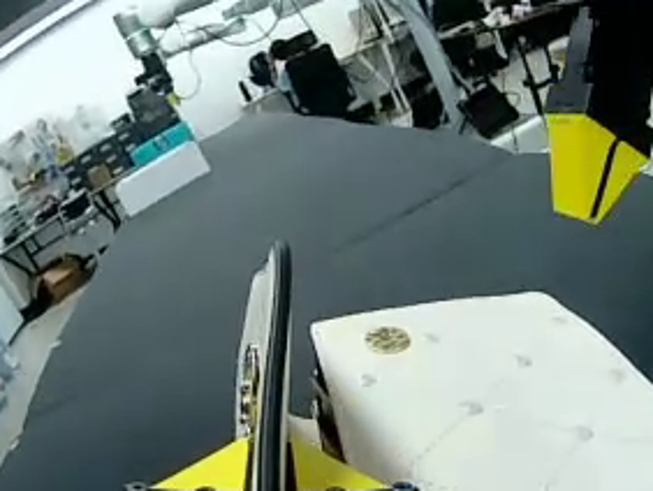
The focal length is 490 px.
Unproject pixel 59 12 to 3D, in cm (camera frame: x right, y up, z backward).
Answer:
(-277.7, 256.8, -426.9)

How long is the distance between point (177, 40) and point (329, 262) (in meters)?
2.169

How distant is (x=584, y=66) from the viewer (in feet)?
0.545

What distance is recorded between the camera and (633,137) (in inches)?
6.76

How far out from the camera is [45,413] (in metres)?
0.495

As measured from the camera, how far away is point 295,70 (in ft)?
14.029

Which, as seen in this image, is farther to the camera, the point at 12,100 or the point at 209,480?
the point at 12,100

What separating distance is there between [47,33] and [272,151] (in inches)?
190.43

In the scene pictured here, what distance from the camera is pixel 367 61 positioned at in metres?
4.967

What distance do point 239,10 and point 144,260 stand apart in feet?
6.249

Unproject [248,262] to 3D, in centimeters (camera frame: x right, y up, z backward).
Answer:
(-10.0, -2.2, -62.8)

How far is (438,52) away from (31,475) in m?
2.161

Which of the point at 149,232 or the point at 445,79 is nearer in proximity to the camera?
the point at 149,232

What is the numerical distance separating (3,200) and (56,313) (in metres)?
1.628

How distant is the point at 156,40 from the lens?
1.536m

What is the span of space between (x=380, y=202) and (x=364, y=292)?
201mm

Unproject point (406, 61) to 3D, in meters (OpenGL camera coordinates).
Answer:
(0.907, 2.009, -5.069)

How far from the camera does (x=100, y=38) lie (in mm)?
4706

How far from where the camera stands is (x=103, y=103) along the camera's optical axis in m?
4.829

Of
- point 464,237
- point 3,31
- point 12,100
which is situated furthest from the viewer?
point 12,100

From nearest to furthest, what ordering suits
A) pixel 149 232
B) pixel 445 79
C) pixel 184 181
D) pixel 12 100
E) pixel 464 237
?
pixel 464 237 < pixel 149 232 < pixel 184 181 < pixel 445 79 < pixel 12 100

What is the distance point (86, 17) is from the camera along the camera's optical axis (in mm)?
4601

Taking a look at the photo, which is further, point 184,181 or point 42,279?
point 42,279
